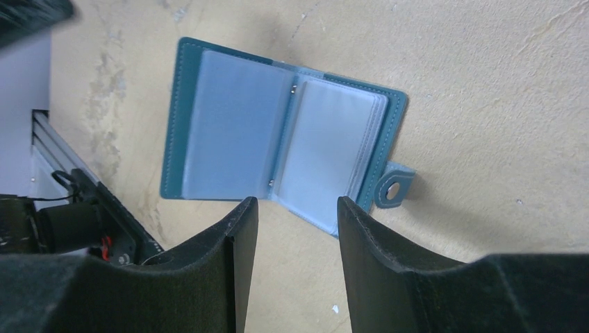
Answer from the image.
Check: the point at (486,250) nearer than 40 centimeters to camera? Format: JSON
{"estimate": true}
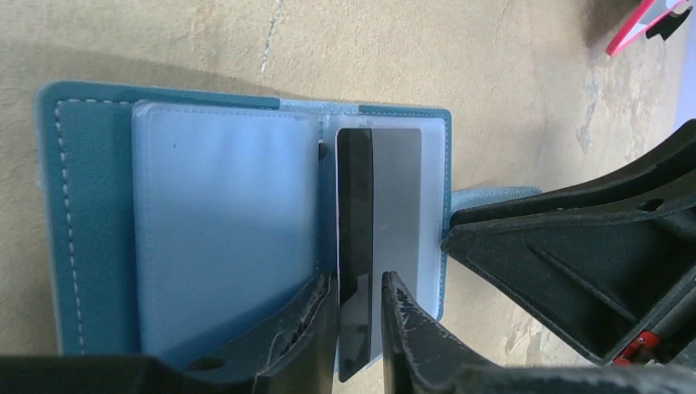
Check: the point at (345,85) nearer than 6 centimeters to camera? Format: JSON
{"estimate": false}
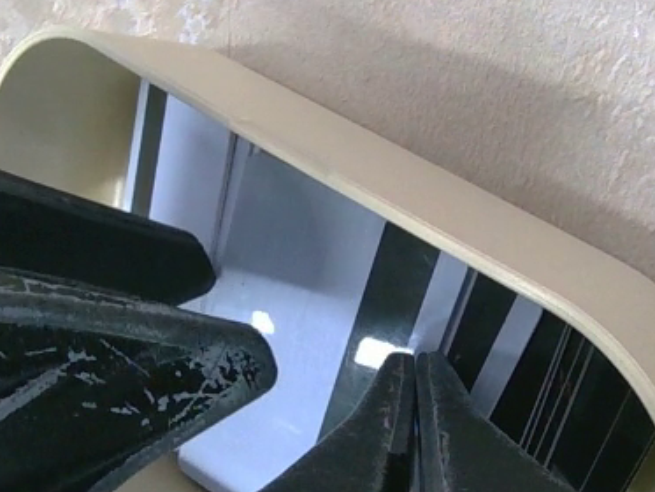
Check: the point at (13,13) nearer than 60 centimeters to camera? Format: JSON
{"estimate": true}
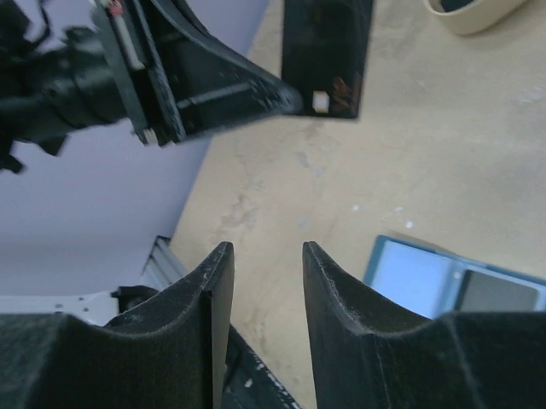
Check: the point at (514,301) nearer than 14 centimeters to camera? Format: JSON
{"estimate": false}
